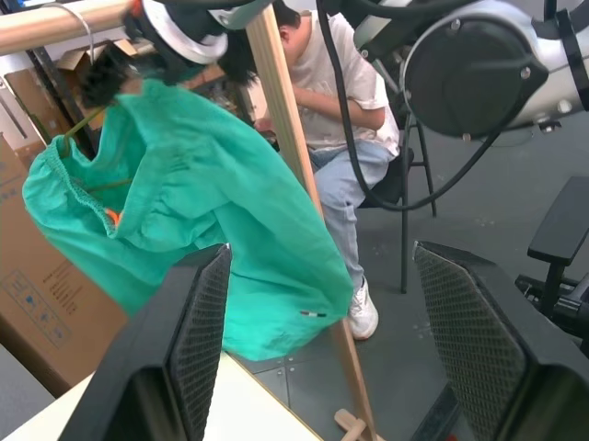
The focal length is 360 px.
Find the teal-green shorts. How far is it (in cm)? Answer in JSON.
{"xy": [192, 220], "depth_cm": 36.8}
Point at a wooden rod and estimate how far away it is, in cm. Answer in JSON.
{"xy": [46, 25], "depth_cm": 31.9}
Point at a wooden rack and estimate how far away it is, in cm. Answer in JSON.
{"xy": [284, 128], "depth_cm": 47.1}
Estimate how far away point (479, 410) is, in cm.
7.2
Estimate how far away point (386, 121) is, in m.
1.169
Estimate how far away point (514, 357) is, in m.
0.061
